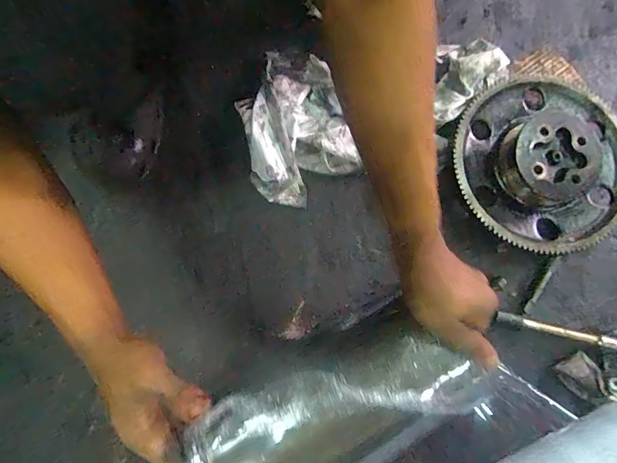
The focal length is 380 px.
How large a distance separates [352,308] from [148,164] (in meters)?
0.349

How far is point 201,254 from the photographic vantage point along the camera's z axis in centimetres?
54.9

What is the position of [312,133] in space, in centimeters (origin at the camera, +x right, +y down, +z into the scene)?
(0.5, -14.3, 55.9)

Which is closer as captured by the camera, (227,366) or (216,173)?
(227,366)

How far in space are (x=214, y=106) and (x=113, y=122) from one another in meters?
0.136

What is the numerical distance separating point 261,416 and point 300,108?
1.382 feet

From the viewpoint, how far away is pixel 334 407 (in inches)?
12.38

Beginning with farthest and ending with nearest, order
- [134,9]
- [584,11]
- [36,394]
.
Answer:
[584,11], [36,394], [134,9]

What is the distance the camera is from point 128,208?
0.521 metres

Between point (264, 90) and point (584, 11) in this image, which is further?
point (584, 11)

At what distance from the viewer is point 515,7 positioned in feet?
2.059

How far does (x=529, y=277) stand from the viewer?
521 millimetres

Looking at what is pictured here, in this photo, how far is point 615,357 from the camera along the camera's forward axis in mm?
521

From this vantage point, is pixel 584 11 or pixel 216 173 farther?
pixel 584 11

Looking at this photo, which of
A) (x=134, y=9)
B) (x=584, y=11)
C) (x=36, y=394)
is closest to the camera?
(x=134, y=9)

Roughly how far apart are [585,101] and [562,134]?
0.102m

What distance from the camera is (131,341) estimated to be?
0.995 ft

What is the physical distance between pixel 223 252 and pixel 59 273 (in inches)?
10.57

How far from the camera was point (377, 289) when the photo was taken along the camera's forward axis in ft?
1.758

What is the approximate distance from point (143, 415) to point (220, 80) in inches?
17.33

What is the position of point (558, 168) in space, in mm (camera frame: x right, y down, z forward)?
(334, -84, 506)

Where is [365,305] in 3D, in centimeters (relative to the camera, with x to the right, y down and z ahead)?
(8.0, 10.3, 53.7)

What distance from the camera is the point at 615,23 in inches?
24.40
